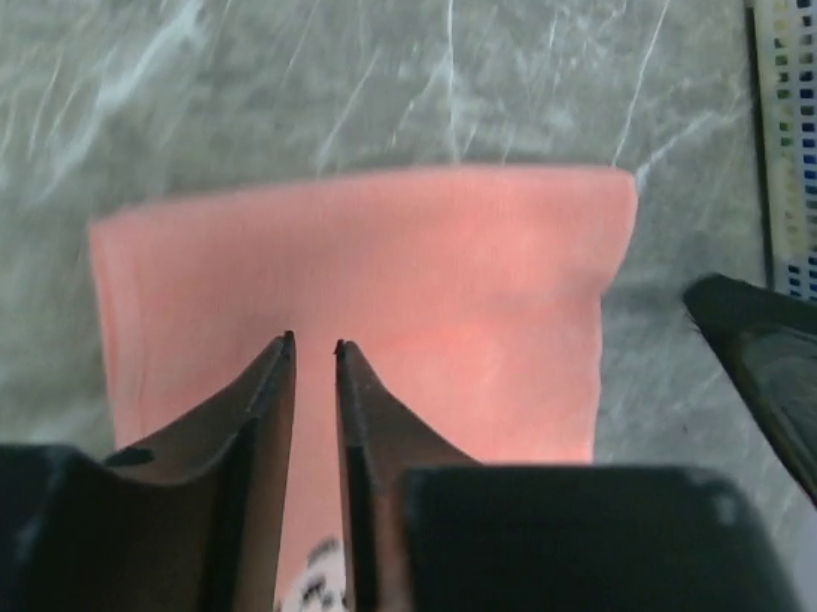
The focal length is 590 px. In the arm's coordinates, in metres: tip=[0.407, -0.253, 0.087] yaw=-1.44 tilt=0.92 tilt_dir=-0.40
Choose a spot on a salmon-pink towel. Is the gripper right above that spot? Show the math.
Salmon-pink towel: pixel (464, 274)
Going straight down, the gripper lands at: (215, 310)
Error right in the image ≈ 0.110 m
Error up in the image ≈ 0.008 m
Image right, in the arm's axes = (cos(yaw), sin(yaw)) = (cos(-1.44), sin(-1.44)) = (0.130, -0.991)
Image up, in the arm's axes = (-sin(yaw), cos(yaw)) = (0.991, 0.130)
Move = error right × image right + error up × image up = 0.110 × (0.130, -0.991) + 0.008 × (0.991, 0.130) = (0.022, -0.108) m
Target = tip + move = (0.407, -0.253) + (0.022, -0.108) = (0.429, -0.361) m
Distance to move = √(0.022² + (-0.108)²) = 0.110 m
Lined up (within 0.02 m)? 0.110 ≥ 0.02, so no
